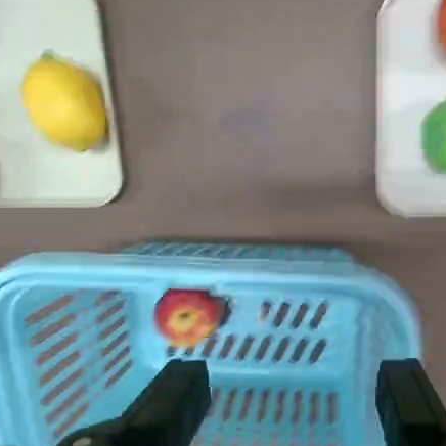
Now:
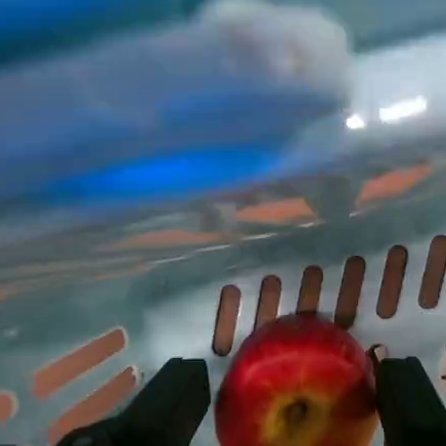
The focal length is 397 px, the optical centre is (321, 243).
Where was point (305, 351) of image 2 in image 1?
[190, 296]
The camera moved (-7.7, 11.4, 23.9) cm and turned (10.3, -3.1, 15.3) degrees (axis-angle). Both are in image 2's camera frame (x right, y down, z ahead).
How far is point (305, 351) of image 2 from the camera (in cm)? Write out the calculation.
Match in image 1: (190, 296)
Lens distortion: small
Without the rotation = (190, 296) rotated by (-10.3, 3.1, -15.3) degrees = (236, 401)
Shift in x = 236 − 305 = -69 px
Pixels from centre = 236 − 321 = -85 px
Depth = (focal length × move right − pixels from centre × move ahead) / shift = (397 × (-7.7) − (-85) × 23.9) / (-69) = (-3056.9 − (-2031.5)) / (-69) = -1025.4 / (-69) = 14.9 cm
